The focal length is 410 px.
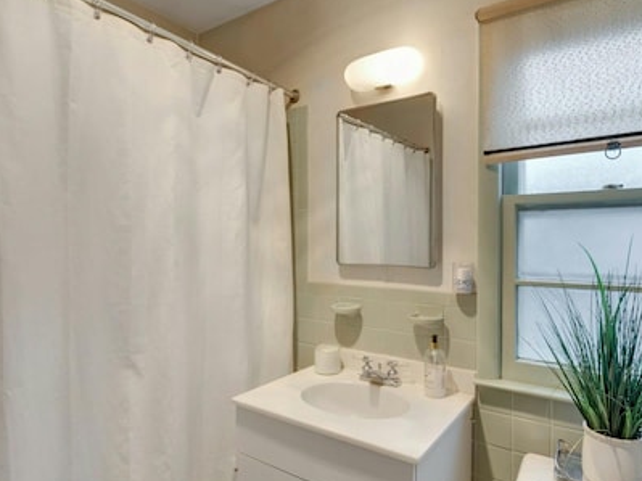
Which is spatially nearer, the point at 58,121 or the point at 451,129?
the point at 58,121

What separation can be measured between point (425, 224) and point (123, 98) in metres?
1.05

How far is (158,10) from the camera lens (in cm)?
197

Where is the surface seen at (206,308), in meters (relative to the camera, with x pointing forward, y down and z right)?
(1.49, 0.25, -0.42)

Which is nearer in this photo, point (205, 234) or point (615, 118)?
point (615, 118)

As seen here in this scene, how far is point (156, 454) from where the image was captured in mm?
1282

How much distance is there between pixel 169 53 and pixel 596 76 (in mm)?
1300

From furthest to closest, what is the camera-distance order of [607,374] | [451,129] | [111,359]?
[451,129] > [111,359] > [607,374]

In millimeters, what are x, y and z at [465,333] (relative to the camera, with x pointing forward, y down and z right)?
(1366, 320, 493)

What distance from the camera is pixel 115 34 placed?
48.4 inches

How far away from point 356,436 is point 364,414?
0.42m

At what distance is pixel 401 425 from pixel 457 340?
1.30 ft

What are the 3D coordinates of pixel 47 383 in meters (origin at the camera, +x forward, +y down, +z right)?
(1.06, 0.38, -0.71)

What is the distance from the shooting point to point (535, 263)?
1319 millimetres

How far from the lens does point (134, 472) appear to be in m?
1.22

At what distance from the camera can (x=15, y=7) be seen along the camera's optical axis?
3.37ft

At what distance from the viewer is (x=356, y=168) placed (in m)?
1.66

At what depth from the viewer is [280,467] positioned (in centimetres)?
122

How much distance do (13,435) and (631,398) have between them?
4.86 ft

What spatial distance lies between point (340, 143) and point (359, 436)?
1.10m

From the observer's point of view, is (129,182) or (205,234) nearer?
(129,182)

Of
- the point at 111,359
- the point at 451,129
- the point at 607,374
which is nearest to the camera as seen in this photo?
the point at 607,374

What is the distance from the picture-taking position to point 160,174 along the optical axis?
1333 millimetres
